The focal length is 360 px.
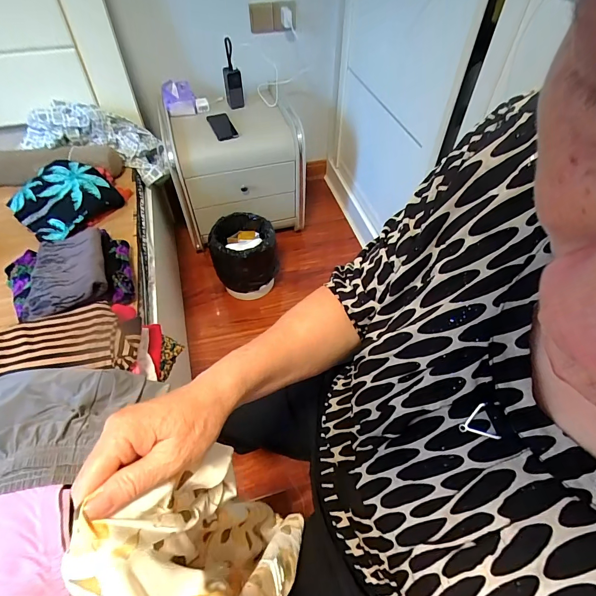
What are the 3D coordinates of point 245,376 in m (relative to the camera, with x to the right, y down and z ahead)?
(-0.045, 0.067, 0.306)

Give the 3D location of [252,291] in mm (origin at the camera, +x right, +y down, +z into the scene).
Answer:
(-171, -24, 1341)

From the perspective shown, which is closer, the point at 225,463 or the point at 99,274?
the point at 225,463

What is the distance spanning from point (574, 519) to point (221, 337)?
46.53 inches

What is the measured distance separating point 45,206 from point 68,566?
1.065 meters

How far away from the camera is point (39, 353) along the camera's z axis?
617 millimetres

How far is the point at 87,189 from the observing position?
103.3 cm

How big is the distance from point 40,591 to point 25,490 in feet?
0.429

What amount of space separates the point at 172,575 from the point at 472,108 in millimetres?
1046

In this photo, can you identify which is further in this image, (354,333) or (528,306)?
(354,333)

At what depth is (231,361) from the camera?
0.313m

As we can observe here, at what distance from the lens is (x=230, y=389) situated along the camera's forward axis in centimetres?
29.1

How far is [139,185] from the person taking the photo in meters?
1.187

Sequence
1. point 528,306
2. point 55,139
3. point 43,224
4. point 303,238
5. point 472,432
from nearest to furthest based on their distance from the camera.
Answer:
1. point 528,306
2. point 472,432
3. point 43,224
4. point 55,139
5. point 303,238

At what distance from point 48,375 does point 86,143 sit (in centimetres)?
97.7

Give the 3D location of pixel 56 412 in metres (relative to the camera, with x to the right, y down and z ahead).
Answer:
(-0.392, 0.185, 0.578)

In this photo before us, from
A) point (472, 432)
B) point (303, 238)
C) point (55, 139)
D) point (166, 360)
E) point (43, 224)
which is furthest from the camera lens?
point (303, 238)

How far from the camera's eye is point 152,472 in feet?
0.789

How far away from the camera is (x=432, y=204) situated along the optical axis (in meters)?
0.284

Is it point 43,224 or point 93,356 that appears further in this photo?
point 43,224

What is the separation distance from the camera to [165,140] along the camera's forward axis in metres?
1.246

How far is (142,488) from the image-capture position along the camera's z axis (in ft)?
0.781

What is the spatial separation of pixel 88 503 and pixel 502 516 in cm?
26.0
